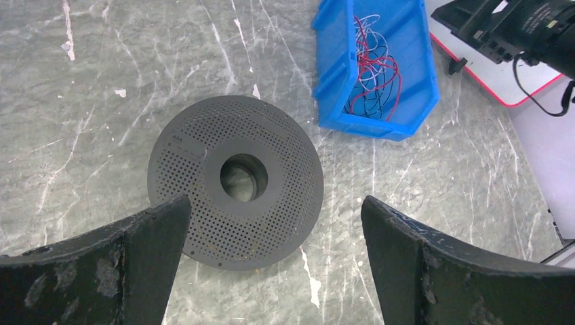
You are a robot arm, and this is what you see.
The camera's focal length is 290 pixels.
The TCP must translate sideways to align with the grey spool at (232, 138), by 0.06 m left.
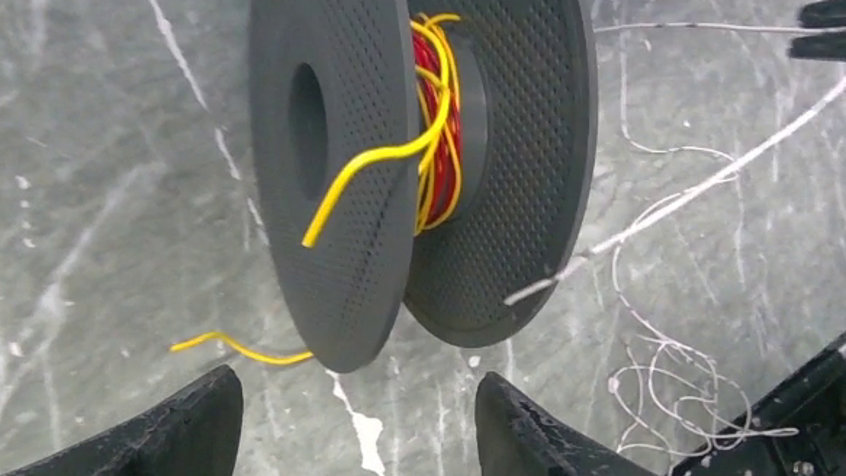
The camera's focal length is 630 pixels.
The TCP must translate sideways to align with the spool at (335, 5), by 0.01 m left.
